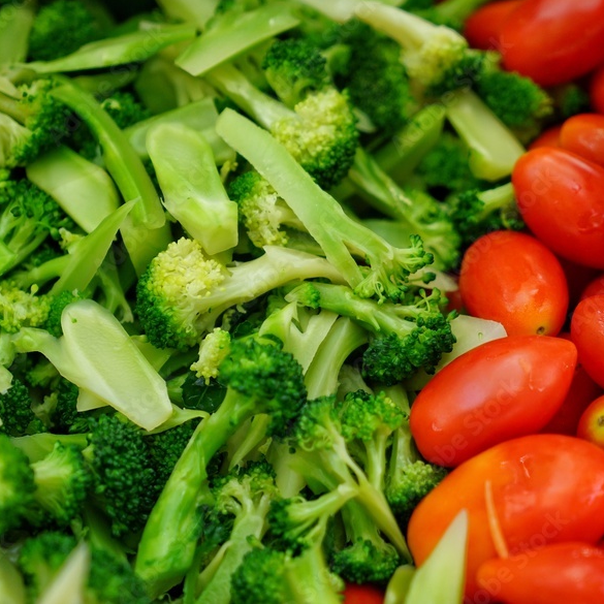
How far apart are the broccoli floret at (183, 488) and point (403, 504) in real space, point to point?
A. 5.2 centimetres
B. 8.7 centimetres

A

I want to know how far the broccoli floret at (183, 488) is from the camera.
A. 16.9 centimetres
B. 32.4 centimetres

B

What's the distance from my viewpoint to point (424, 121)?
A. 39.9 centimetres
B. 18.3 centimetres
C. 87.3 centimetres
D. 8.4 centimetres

A

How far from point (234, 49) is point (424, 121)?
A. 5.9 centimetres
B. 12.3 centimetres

A

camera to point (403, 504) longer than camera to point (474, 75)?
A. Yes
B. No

B

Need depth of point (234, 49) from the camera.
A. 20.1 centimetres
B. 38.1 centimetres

B

